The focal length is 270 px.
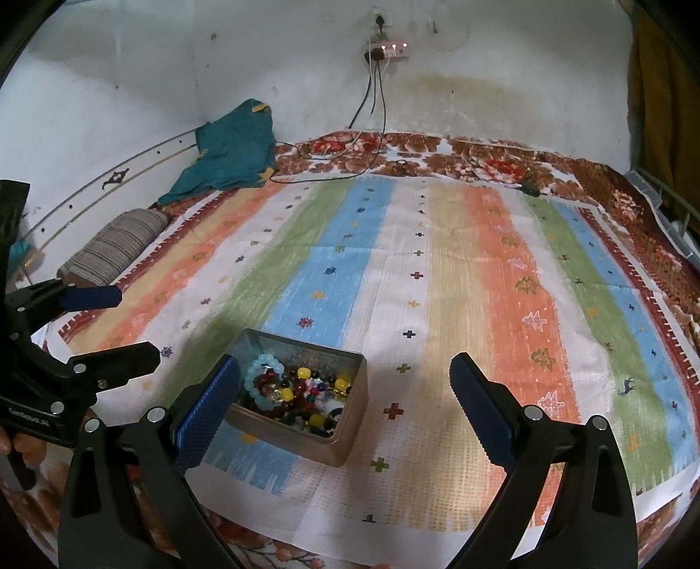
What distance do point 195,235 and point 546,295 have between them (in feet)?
2.554

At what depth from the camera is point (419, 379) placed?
27.6cm

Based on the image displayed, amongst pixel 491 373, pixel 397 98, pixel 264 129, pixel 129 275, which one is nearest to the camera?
pixel 491 373

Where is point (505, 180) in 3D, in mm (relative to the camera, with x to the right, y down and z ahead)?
(507, -345, 723)

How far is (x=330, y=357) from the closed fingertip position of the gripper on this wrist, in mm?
133

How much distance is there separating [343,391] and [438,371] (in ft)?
0.357

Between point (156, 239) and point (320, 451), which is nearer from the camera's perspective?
point (320, 451)

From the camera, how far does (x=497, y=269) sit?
15.97 inches

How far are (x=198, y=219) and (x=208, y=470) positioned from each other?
2.301 feet

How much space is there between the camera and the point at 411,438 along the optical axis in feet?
0.732

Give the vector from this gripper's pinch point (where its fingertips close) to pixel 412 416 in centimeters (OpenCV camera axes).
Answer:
(6.2, 9.4, 11.1)

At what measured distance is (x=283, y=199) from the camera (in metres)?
0.711

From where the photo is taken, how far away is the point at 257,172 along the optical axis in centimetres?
88.2

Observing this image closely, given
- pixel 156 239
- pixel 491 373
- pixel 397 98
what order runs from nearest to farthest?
pixel 491 373, pixel 156 239, pixel 397 98

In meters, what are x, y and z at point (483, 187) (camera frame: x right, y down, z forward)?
(0.391, -0.286, 0.681)

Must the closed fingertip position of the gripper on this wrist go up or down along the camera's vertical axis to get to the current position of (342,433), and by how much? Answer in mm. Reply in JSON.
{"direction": "down", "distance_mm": 79}

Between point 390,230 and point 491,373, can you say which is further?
point 390,230

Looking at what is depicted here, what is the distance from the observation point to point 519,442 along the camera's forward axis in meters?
0.059

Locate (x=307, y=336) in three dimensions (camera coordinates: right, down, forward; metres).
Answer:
(-0.055, 0.066, 0.348)

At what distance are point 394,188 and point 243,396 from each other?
24.73 inches

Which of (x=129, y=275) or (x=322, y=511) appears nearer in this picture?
(x=322, y=511)

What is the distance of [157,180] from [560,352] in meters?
1.388

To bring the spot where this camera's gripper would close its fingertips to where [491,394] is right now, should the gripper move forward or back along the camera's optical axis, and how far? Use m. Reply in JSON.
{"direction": "back", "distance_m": 0.050}

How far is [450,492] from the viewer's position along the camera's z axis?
0.173 metres

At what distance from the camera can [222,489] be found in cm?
17.9

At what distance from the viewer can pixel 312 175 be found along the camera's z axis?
849 millimetres

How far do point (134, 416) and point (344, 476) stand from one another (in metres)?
0.276
